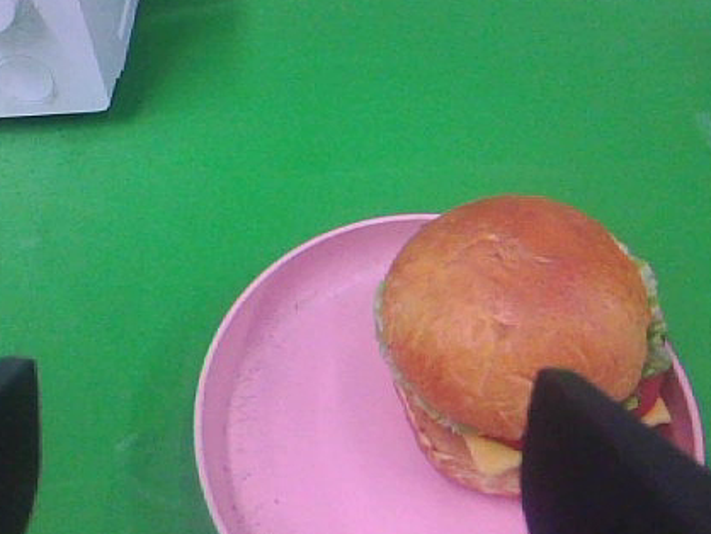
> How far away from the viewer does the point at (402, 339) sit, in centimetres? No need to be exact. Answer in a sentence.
Looking through the camera, the point at (402, 339) is about 31 centimetres away.
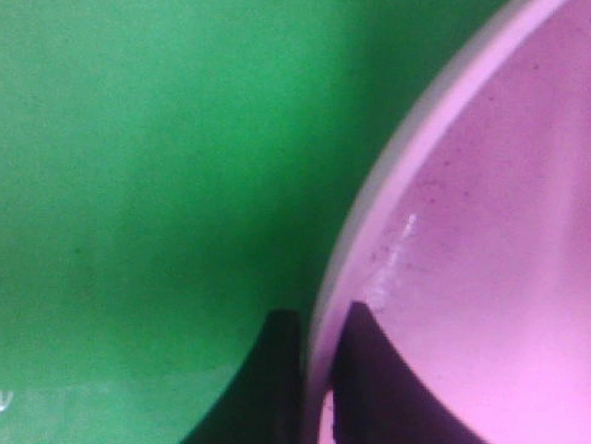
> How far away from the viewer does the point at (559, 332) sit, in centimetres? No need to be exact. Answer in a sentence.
Looking through the camera, the point at (559, 332) is about 13 centimetres away.
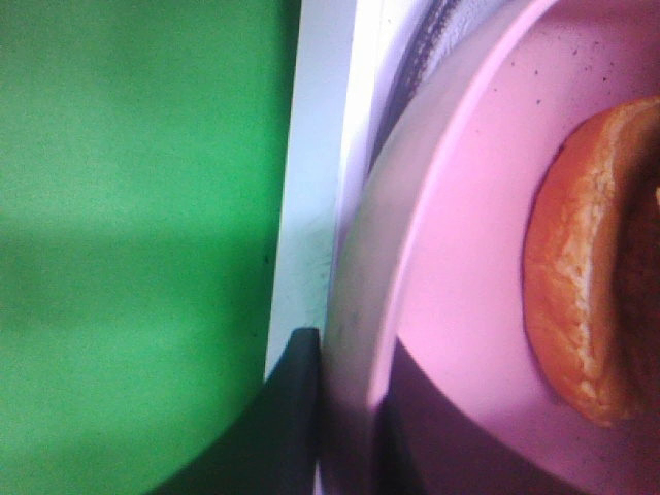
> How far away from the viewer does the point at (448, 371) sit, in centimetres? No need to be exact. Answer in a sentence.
Looking through the camera, the point at (448, 371) is about 15 centimetres away.
